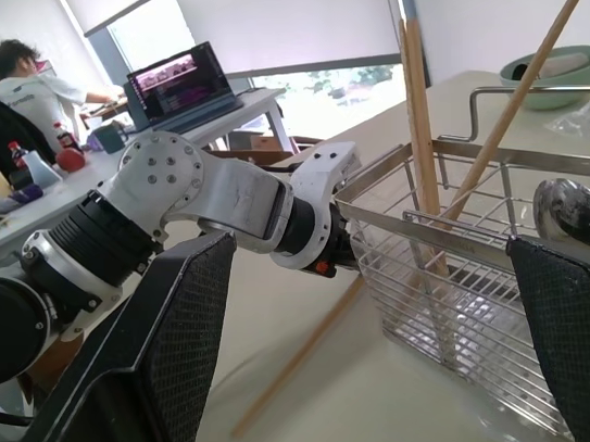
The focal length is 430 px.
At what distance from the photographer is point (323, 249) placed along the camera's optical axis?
334 mm

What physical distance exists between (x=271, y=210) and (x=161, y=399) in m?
0.250

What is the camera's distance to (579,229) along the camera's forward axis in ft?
0.496

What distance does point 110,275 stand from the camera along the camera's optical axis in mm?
284

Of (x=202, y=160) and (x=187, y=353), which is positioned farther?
(x=202, y=160)

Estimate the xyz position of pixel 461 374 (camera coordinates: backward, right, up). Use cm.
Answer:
(-28.4, 11.2, -10.4)

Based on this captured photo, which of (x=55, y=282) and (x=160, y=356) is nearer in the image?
(x=160, y=356)

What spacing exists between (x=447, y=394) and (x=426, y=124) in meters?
0.187

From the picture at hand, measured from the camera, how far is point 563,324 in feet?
0.252

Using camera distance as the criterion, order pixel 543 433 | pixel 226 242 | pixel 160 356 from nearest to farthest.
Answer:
1. pixel 160 356
2. pixel 226 242
3. pixel 543 433

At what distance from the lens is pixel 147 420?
0.061 meters

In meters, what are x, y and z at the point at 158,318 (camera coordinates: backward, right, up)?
(-0.064, -0.020, -0.015)

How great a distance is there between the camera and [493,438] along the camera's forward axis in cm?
25.4

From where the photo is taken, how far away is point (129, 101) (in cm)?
159.9

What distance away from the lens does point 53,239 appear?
10.98 inches

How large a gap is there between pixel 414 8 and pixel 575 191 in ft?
3.883

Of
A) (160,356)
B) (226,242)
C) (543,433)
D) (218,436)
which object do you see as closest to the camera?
(160,356)

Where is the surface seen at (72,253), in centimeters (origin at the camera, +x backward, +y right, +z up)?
(-27.4, -14.1, -2.1)

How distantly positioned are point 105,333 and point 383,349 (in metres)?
0.311

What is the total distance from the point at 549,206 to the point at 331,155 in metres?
0.213

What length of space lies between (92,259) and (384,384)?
223 mm

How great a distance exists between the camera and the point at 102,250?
0.278 m

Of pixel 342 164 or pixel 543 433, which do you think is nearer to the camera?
pixel 543 433
